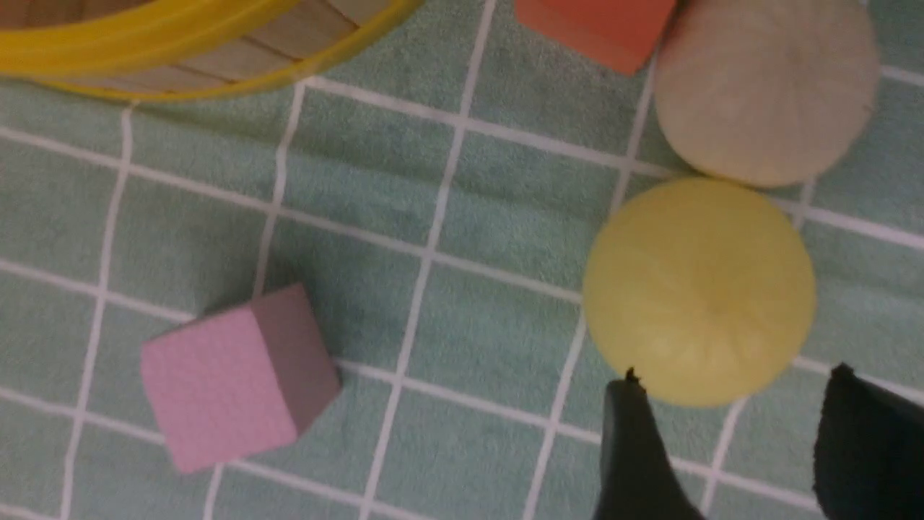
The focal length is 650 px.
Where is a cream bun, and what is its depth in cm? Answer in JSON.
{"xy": [765, 87], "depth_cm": 14.5}
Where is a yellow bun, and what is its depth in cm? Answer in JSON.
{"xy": [699, 288], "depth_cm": 14.9}
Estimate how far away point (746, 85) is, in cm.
14.4
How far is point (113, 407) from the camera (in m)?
0.22
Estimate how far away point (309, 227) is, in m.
0.20
